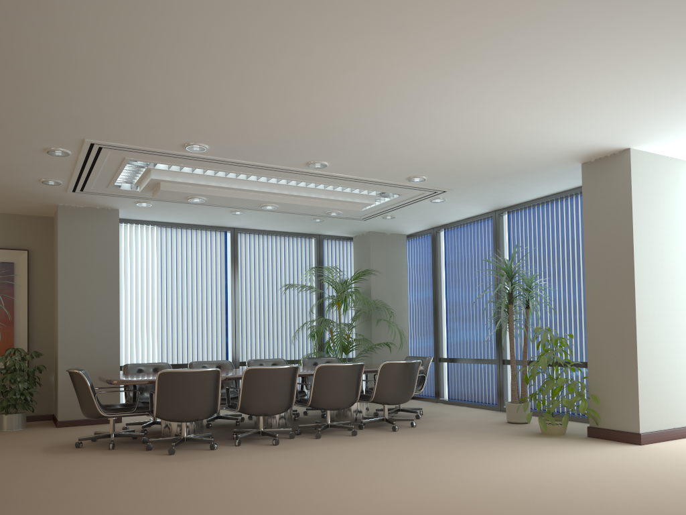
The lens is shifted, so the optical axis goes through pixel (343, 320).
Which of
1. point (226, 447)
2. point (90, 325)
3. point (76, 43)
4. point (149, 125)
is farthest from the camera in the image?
point (90, 325)

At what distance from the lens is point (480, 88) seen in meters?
4.57

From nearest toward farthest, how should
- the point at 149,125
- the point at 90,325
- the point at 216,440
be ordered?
the point at 149,125, the point at 216,440, the point at 90,325

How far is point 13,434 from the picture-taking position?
7473 mm

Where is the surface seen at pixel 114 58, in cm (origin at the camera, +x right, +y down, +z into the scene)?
(-154, -177, 399)

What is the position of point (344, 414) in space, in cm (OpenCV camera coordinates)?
(2, 125, 790)

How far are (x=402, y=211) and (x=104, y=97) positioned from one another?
5139 mm

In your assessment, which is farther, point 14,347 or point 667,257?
point 14,347

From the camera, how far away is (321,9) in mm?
3434

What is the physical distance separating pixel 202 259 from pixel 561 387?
5939mm

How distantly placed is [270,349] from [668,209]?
6436mm

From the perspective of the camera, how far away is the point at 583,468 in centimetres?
499

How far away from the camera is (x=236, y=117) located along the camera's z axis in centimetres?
508

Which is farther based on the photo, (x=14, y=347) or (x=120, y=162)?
(x=14, y=347)

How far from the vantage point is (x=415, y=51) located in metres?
3.97

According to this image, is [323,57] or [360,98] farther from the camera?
[360,98]

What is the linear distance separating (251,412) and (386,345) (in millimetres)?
4107

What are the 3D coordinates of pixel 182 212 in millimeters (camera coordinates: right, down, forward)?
(-2369, -1596, 8724)

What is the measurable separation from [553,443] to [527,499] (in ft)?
7.50

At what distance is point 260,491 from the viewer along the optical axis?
4.42 metres

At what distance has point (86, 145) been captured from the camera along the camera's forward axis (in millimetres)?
5687

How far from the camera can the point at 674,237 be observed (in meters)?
6.41

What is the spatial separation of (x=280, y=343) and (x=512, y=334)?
4.35 m
